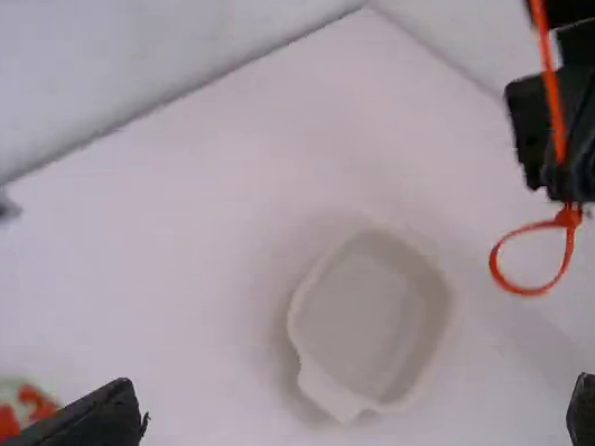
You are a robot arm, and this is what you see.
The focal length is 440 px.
Looking down the gripper's axis, how far ahead of the tips is the white plastic container near <369, 310>? (Unit: inches) Round it. Use a full sentence. -> Looking down the gripper's axis, the fingertips are behind the white plastic container near <369, 310> by 12 inches.
I'm aiming for the white plastic container near <369, 310>: left or right from here? Use a full sentence. -> Aligning the TCP with the white plastic container near <369, 310> requires a shift to the right.
